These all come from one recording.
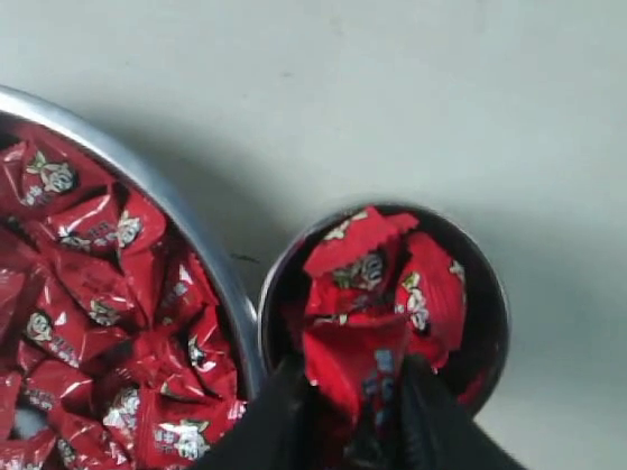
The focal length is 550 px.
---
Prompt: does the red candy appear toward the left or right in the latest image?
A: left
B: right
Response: A: left

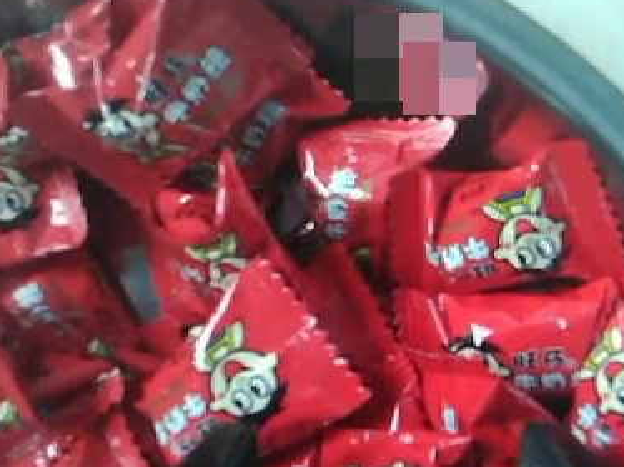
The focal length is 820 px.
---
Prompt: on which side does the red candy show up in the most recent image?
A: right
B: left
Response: A: right

